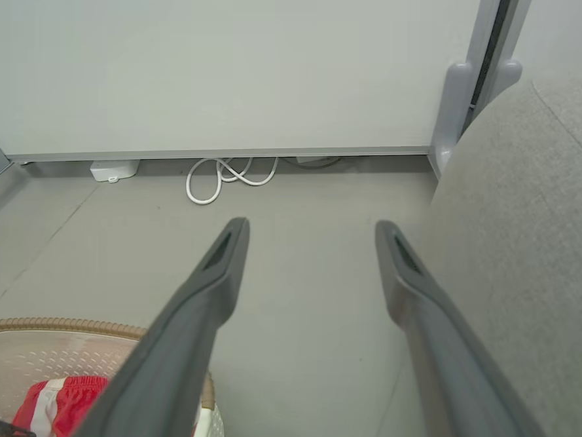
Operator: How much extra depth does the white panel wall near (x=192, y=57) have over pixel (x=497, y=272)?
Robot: Estimated 13.4 in.
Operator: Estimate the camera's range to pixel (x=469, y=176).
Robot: Somewhere near 10.0 in.
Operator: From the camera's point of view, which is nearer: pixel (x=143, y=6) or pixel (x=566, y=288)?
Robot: I'd say pixel (x=566, y=288).
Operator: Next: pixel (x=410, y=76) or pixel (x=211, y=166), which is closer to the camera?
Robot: Pixel (x=410, y=76), I think.
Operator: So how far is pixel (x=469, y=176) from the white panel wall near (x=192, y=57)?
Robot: They're about 18.8 in apart.
